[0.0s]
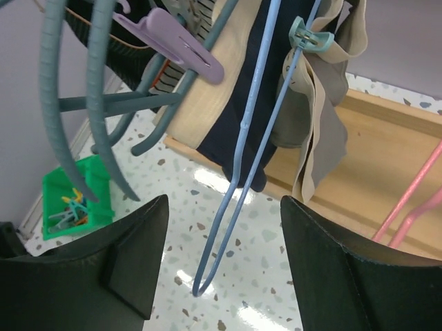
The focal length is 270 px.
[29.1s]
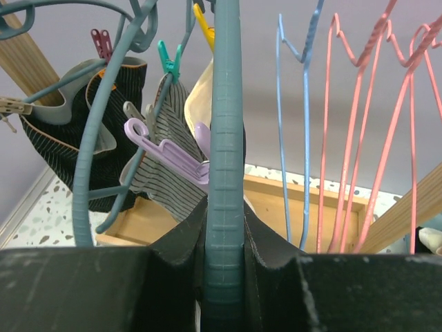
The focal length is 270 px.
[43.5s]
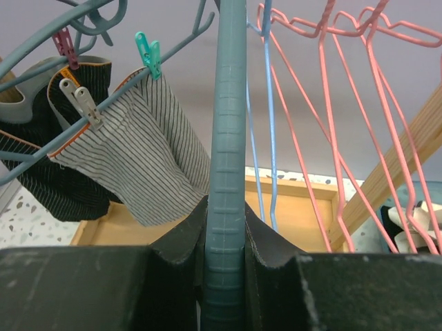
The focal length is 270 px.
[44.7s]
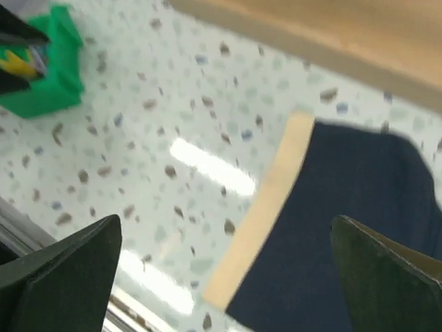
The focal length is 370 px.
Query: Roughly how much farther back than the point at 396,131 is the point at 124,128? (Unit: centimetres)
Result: 9.0cm
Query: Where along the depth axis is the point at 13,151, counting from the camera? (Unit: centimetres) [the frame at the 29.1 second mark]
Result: 69.9cm
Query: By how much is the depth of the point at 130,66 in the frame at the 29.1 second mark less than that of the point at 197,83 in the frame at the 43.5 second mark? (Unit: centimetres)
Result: 13.5cm
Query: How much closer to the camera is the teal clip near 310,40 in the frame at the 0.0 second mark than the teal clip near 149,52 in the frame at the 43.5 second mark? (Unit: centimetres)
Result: 8.9cm
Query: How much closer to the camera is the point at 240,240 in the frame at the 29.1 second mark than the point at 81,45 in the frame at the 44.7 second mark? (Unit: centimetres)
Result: 52.8cm
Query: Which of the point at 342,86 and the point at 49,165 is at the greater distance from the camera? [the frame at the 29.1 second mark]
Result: the point at 342,86
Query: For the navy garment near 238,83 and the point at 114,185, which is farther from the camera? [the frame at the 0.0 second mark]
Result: the point at 114,185
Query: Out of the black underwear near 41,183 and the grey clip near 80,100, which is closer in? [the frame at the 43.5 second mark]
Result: the grey clip
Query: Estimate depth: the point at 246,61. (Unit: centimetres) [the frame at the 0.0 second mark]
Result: 19.9cm
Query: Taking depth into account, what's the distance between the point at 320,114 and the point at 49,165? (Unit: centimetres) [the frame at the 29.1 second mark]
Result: 47.5cm
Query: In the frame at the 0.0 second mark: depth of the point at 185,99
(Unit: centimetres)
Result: 18.3cm
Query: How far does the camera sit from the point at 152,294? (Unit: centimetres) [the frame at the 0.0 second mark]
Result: 11.8cm
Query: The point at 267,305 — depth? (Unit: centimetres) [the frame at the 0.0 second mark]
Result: 48.6cm
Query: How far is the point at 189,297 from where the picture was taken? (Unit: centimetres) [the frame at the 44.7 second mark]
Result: 45.5cm
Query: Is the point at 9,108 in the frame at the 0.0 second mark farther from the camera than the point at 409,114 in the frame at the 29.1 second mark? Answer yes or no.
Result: yes
